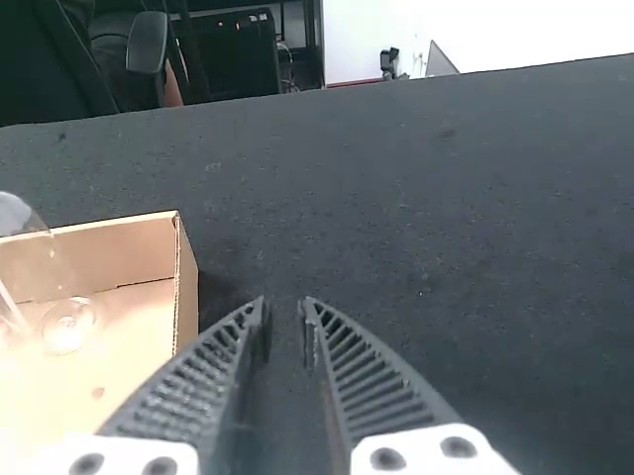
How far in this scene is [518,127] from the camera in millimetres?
339

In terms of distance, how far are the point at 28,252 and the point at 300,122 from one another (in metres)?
0.22

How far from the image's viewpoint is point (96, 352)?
0.811ft

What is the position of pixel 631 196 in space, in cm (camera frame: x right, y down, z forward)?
(20.1, -2.3, 28.3)

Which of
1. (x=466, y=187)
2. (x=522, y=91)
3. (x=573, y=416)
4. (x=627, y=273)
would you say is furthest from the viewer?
(x=522, y=91)

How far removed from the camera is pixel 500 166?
313mm

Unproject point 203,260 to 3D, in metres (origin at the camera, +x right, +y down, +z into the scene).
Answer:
(-0.068, 0.018, 0.283)

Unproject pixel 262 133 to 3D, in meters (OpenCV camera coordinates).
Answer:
(-0.040, -0.082, 0.366)

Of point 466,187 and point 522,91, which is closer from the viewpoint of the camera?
point 466,187

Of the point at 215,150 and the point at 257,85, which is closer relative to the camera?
the point at 215,150

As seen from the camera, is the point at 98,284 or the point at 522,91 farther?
the point at 522,91

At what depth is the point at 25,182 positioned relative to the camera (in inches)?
13.88

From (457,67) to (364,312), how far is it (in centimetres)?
112.2

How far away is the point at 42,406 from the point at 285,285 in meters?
0.14

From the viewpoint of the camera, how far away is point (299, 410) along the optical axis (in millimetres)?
215

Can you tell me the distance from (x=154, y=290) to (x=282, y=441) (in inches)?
4.71

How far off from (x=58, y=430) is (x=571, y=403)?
243 mm

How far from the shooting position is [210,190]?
1.069ft

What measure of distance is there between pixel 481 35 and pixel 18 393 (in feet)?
3.73

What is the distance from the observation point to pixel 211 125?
380mm

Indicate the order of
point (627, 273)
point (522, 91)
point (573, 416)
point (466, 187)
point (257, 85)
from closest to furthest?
point (573, 416) → point (627, 273) → point (466, 187) → point (522, 91) → point (257, 85)

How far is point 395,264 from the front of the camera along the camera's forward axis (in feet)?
0.87

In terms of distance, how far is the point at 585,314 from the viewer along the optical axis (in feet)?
0.76
